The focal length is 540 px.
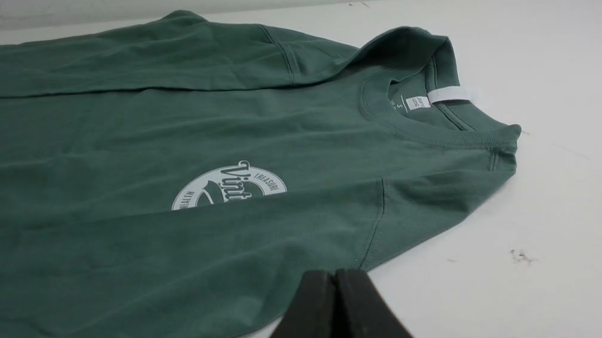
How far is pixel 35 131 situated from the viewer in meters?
0.504

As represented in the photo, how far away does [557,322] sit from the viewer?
314 mm

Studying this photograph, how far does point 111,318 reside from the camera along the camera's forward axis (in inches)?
13.01

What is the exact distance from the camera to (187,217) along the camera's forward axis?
0.400 m

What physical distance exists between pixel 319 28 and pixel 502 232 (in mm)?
438

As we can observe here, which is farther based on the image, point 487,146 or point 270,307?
point 487,146

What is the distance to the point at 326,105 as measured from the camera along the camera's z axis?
52.2 centimetres

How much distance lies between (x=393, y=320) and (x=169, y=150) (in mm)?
399

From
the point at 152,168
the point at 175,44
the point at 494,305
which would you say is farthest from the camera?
the point at 175,44

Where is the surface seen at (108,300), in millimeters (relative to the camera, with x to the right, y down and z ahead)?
(-119, 82, 343)

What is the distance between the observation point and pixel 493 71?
580mm

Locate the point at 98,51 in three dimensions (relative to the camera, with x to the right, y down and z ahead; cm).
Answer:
(-23.1, -13.4, 63.1)

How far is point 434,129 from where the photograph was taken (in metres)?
0.484

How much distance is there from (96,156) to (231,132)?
0.372 ft

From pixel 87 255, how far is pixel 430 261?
0.758ft

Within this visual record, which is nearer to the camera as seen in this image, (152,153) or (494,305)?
(494,305)

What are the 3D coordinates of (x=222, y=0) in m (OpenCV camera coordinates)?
(-0.115, -0.250, 0.809)

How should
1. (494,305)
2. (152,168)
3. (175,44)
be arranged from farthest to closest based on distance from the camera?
(175,44) → (152,168) → (494,305)

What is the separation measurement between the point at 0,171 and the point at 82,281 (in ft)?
0.504

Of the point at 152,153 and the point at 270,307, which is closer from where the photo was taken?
the point at 270,307

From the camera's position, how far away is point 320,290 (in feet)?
0.338

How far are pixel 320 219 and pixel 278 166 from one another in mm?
74

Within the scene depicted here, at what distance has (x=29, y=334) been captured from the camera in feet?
1.068
